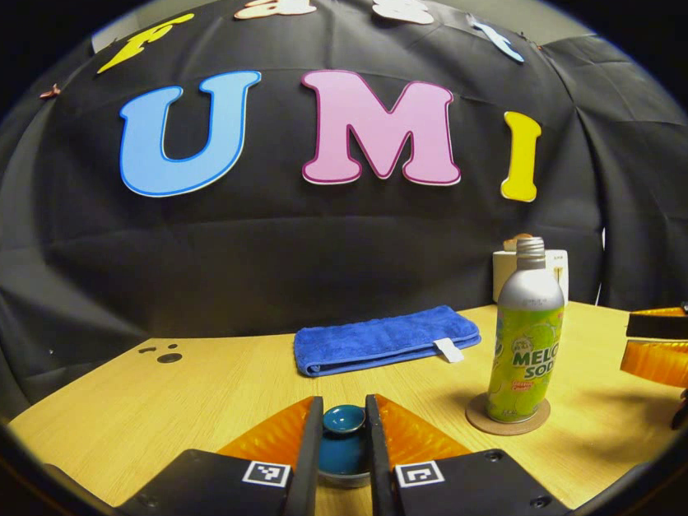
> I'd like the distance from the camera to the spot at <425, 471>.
Approx. 5.3 centimetres.
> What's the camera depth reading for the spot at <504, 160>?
Approx. 59.5 centimetres.
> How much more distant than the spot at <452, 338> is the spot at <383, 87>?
Approx. 11.1 centimetres.
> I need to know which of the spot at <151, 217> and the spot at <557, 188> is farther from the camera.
The spot at <557, 188>.
